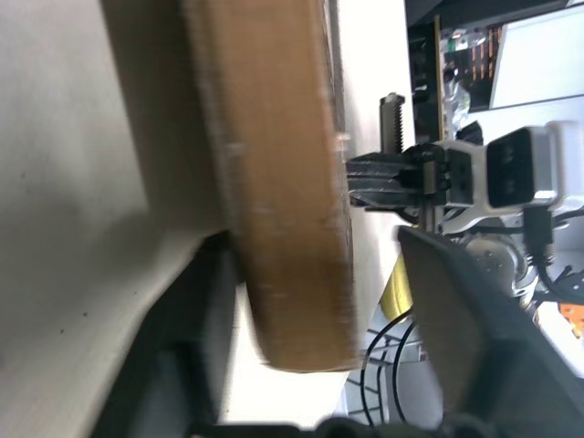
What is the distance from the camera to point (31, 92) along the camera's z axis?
0.248ft

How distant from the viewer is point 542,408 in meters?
0.061

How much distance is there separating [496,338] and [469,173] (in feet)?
0.553

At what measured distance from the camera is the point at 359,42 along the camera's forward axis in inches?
12.53

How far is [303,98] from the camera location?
76mm

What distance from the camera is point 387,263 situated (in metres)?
0.391

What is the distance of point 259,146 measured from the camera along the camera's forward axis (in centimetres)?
7.9

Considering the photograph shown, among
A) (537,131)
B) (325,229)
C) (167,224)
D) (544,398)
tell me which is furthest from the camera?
(537,131)

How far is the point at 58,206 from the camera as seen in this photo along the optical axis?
8.0 centimetres

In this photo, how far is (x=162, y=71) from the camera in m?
0.109

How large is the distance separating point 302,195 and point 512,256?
0.259 meters

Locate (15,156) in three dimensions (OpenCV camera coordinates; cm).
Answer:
(-5.6, -1.3, 7.2)

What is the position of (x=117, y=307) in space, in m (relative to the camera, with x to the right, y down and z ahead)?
(-0.045, 0.022, 0.091)

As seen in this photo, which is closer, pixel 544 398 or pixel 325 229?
pixel 544 398

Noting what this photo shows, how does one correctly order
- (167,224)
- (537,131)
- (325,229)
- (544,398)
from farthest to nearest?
1. (537,131)
2. (167,224)
3. (325,229)
4. (544,398)

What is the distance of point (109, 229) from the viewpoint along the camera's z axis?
3.57 inches

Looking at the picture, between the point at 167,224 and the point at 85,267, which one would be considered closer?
the point at 85,267

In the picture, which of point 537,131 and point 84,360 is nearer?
point 84,360

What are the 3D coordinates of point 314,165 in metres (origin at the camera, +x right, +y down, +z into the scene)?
(0.005, -0.012, 0.078)

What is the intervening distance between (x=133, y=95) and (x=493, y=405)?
11.3 cm

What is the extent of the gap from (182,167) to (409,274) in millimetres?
75

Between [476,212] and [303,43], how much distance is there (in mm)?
184

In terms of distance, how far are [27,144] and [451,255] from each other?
0.311 feet
